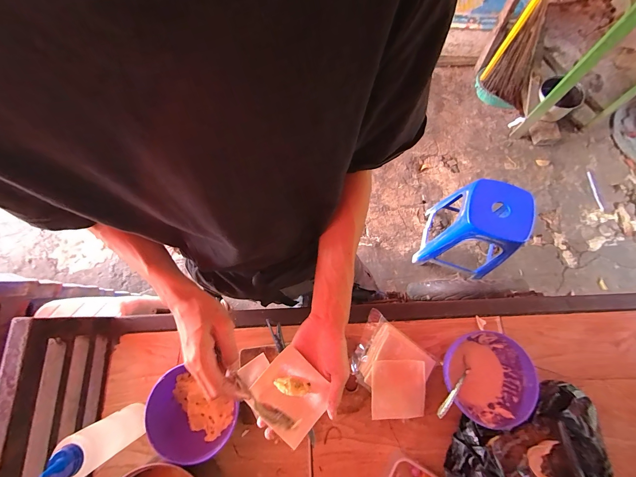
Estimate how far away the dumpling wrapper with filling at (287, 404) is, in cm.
39.2
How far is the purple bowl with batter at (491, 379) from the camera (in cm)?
50.6
